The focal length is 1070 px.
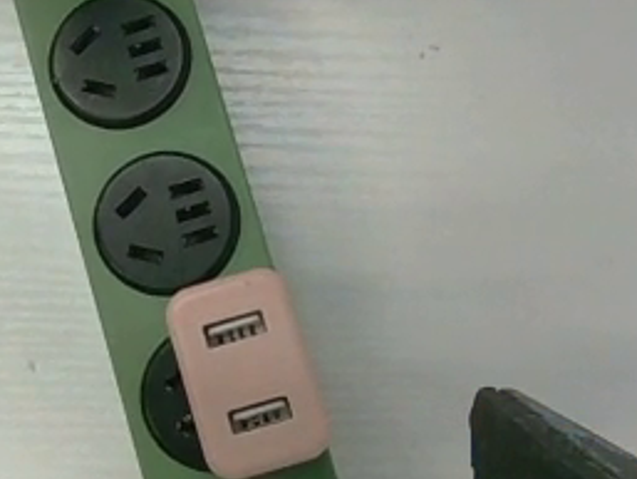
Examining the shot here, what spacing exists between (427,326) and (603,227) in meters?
0.054

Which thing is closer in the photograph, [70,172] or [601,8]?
[70,172]

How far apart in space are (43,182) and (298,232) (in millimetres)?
73

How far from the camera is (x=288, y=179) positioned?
0.301m

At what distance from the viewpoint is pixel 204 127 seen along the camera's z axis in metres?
0.274

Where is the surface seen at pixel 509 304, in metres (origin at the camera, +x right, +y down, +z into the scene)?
(0.050, 0.018, 0.297)

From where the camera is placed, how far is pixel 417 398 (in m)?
0.291

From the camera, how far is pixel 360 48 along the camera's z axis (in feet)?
1.013

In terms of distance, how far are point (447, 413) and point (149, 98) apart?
0.374 feet

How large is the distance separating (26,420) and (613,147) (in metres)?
0.177

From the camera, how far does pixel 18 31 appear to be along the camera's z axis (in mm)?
305

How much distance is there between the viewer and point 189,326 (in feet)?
0.706

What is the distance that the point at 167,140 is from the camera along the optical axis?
0.272 metres

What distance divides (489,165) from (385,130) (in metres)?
0.030

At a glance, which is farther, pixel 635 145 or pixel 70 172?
pixel 635 145

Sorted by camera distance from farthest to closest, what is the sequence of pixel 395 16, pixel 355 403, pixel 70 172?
pixel 395 16, pixel 355 403, pixel 70 172

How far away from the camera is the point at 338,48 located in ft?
1.012

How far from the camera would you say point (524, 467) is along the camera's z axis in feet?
0.422

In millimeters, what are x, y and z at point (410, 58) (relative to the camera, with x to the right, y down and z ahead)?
(24, -50, 309)

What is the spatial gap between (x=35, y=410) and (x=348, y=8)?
0.469ft

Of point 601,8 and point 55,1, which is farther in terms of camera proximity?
point 601,8

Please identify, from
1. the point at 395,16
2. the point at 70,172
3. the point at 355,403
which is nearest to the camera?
the point at 70,172

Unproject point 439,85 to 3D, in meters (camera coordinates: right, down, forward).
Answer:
(0.033, -0.042, 0.308)
